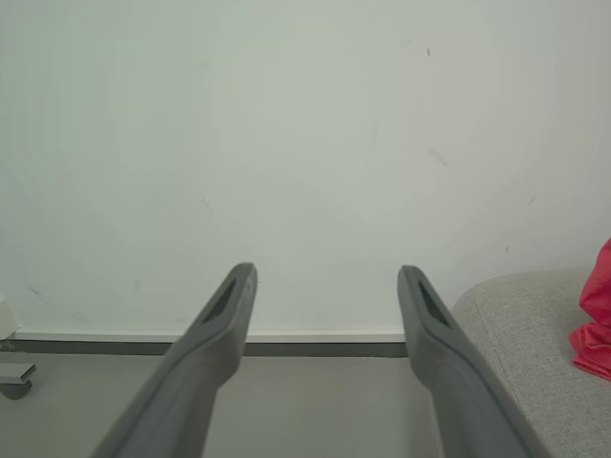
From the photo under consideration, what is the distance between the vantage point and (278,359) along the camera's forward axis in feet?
2.68

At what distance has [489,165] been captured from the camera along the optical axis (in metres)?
0.59

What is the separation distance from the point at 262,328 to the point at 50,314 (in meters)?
0.52

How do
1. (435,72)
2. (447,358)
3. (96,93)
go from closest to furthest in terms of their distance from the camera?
1. (447,358)
2. (435,72)
3. (96,93)

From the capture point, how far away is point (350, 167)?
63.0 cm

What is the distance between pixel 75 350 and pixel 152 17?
77.9 centimetres

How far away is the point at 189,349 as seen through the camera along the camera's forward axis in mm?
77

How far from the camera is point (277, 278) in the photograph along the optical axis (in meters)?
0.74

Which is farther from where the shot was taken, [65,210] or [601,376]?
[65,210]

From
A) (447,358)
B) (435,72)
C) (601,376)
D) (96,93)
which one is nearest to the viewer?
(447,358)

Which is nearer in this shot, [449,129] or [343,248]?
[449,129]

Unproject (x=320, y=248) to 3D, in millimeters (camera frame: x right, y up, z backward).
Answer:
(28, -38, -701)

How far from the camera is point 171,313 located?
825 millimetres

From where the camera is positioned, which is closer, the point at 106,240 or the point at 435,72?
the point at 435,72

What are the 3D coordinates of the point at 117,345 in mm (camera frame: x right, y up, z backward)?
(-455, -284, -882)

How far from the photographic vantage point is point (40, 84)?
2.193 ft

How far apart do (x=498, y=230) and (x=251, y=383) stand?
0.58 m

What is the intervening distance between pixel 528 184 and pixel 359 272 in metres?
0.34

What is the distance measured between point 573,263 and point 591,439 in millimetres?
512

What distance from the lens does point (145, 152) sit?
2.242ft

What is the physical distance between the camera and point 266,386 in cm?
74.8

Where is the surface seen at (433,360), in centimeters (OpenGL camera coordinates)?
(2.9, -3.0, -7.8)

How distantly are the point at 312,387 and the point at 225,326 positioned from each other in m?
0.72
